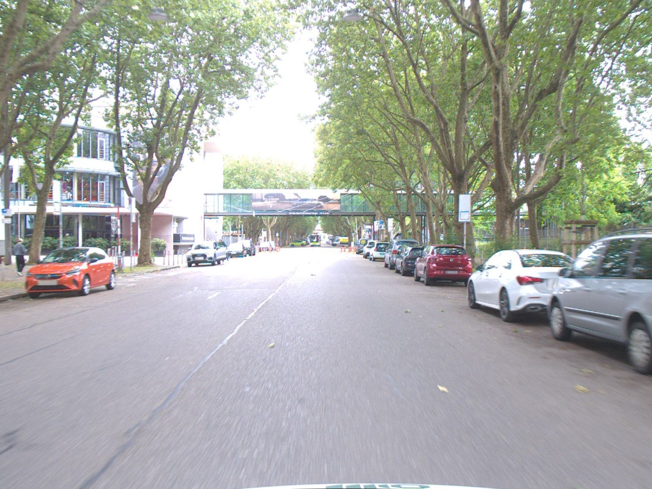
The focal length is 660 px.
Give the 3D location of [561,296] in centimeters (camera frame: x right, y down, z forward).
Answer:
(385, 81, 1065)

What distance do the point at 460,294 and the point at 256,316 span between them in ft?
28.8

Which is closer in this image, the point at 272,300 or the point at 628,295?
the point at 628,295

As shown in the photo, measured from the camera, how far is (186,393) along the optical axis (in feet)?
22.0

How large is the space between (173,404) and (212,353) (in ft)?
8.84

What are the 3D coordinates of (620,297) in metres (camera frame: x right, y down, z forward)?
(3.94, 0.68, 8.71)

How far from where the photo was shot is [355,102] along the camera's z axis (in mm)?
41558

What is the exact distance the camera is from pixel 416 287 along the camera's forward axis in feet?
75.7

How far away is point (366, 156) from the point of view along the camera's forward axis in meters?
57.0

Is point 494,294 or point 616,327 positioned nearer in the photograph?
point 616,327

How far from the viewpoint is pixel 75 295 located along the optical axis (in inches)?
831

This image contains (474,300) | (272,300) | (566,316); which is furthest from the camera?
(272,300)

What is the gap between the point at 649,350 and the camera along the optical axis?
7.93 meters

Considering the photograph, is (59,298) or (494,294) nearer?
(494,294)

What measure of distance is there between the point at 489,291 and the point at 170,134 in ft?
117

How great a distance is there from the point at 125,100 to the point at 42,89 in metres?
7.74

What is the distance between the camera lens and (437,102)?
37.1 meters

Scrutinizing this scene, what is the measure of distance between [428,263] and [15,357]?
1757 cm

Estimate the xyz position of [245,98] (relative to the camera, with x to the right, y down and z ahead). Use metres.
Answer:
(-5.01, -8.71, 41.25)

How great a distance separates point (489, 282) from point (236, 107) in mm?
35030

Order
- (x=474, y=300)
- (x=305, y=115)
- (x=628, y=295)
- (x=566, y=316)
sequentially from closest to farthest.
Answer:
(x=628, y=295) → (x=566, y=316) → (x=474, y=300) → (x=305, y=115)

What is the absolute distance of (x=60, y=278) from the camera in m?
19.7

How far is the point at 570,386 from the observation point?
284 inches
